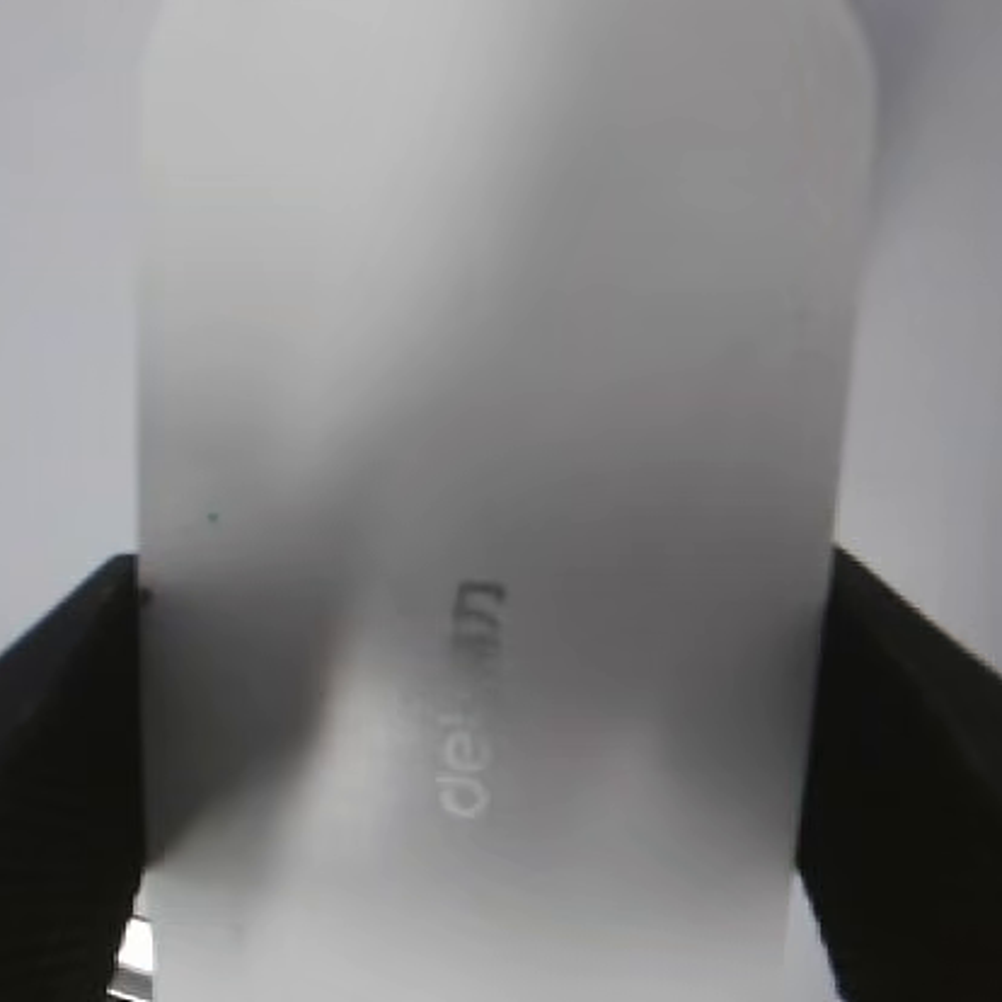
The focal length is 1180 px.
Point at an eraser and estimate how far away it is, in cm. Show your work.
Location: (487, 446)
Endpoints: (141, 458), (838, 458)
Span in pixels = 838 - 141 = 697 px
True span ≈ 6.0 cm
Distance = focal length · true span / span in pixels = 1180 · 6.0 / 697 = 10.2 cm
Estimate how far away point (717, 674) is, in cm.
10.3
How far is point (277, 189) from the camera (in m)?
0.098
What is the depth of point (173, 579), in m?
0.104
